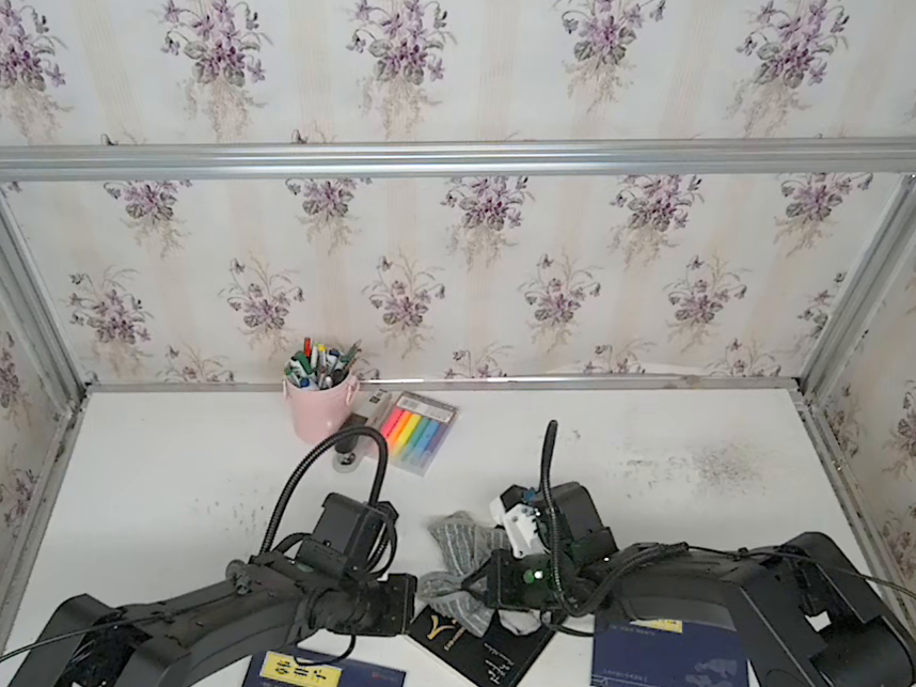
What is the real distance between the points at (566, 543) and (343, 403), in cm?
43.4
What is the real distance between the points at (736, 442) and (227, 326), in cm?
78.8
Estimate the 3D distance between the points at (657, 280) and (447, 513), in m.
0.469
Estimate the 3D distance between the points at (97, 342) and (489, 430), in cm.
62.1
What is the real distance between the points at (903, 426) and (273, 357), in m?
0.926
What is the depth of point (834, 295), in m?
1.160
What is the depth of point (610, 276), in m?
1.156
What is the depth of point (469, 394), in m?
1.247
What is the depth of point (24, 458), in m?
1.154
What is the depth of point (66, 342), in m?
1.203
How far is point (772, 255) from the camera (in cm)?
112.2
